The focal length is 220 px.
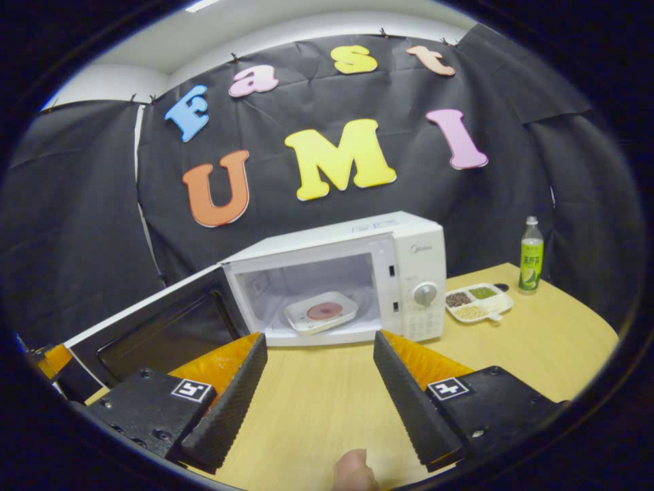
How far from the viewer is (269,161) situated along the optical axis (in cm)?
73.3

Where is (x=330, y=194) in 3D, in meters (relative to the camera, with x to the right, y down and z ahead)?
(0.015, -0.201, 0.743)

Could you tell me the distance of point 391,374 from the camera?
98 mm

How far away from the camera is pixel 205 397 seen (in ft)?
0.17

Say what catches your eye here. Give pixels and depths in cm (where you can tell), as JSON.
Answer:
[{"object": "door", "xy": [160, 331]}, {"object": "green bottle", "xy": [531, 263]}, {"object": "divided snack tray", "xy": [479, 302], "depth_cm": 45.0}]

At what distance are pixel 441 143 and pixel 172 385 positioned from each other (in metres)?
0.91

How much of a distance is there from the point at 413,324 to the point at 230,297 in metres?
0.38

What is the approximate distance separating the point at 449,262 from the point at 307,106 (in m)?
0.87

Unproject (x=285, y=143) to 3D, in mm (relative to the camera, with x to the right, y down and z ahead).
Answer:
(-149, -430, 717)

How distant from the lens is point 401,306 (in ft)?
1.22

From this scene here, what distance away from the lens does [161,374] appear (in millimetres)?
59

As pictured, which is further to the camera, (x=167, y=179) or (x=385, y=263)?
(x=167, y=179)

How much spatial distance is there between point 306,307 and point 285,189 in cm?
46.9

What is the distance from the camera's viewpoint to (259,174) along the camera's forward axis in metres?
0.74

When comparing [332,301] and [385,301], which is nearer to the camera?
[385,301]

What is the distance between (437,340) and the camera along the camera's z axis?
1.245 feet

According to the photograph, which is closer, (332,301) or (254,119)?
(332,301)

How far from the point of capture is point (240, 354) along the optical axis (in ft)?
0.35
